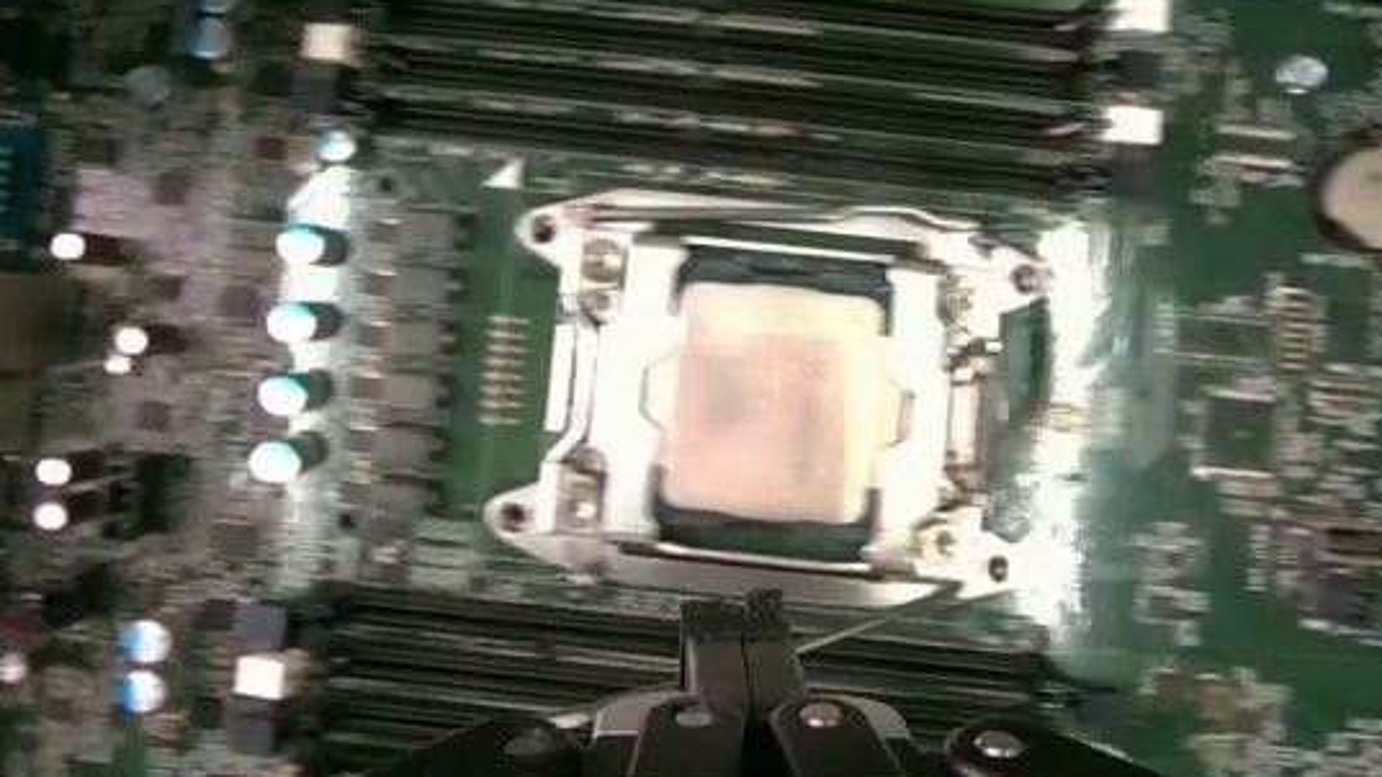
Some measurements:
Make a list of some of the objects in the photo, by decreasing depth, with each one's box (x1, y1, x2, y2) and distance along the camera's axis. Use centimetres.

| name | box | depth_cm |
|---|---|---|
| black RAM slot | [368, 90, 1099, 198] | 19.9 |
| black RAM slot | [371, 51, 1091, 149] | 19.9 |
| cylindrical capacitor | [314, 129, 360, 165] | 19.3 |
| cylindrical capacitor | [275, 224, 350, 268] | 19.2 |
| cylindrical capacitor | [265, 301, 342, 345] | 19.1 |
| silver CPU processor | [486, 190, 1045, 607] | 19.0 |
| cylindrical capacitor | [257, 370, 335, 419] | 19.0 |
| cylindrical capacitor | [247, 432, 327, 486] | 18.9 |
| cylindrical capacitor | [49, 229, 131, 268] | 18.8 |
| cylindrical capacitor | [33, 448, 108, 489] | 18.8 |
| cylindrical capacitor | [118, 620, 175, 666] | 18.8 |
| cylindrical capacitor | [111, 322, 185, 358] | 18.8 |
| cylindrical capacitor | [116, 669, 167, 715] | 18.7 |
| cylindrical capacitor | [31, 486, 111, 533] | 18.6 |

